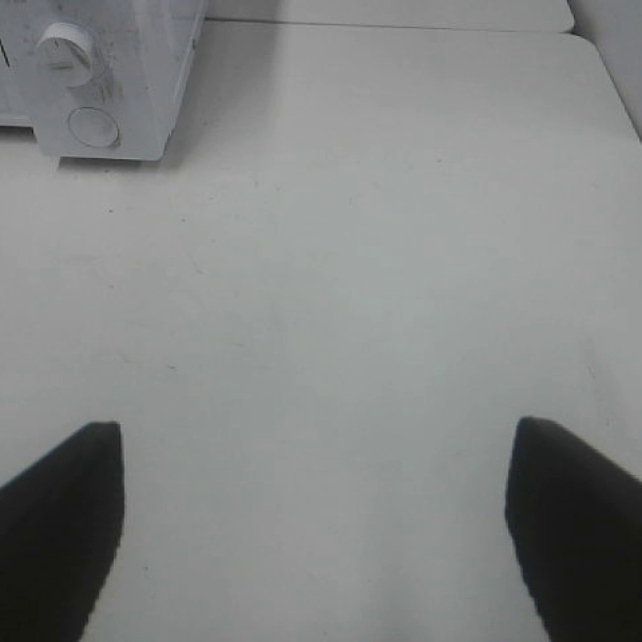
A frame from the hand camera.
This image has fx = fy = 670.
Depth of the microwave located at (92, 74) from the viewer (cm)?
The depth is 44.4 cm.
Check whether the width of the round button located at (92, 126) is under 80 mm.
yes
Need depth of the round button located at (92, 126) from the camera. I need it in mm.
Close to 495 mm.
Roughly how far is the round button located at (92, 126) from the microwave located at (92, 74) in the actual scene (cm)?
Around 5.9 cm.
